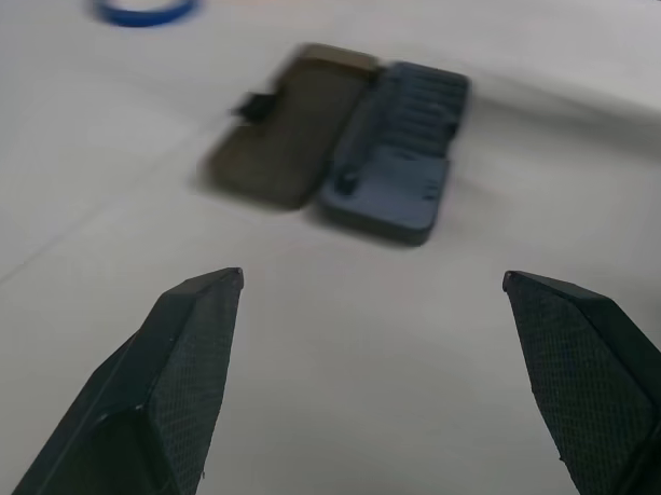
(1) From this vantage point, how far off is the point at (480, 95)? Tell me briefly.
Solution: Its depth is about 37.1 cm.
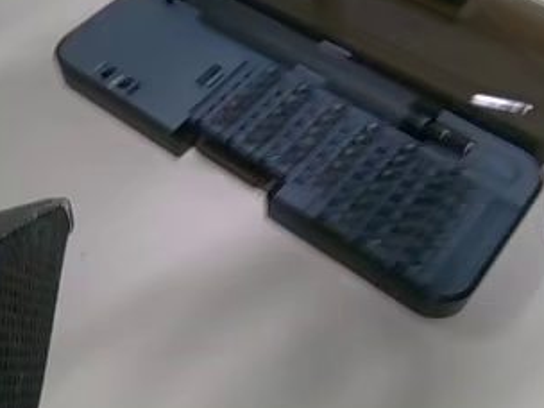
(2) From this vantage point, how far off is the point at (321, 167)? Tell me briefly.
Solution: Its depth is about 27.4 cm.
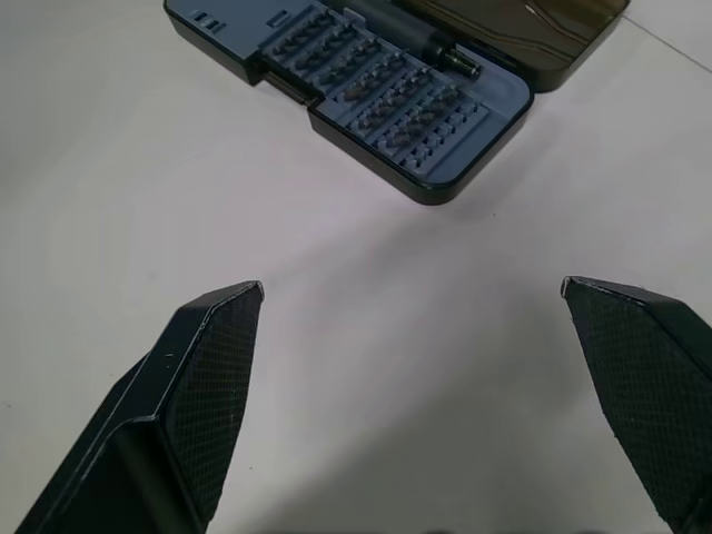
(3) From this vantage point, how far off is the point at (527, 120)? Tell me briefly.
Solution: Its depth is about 19.8 cm.
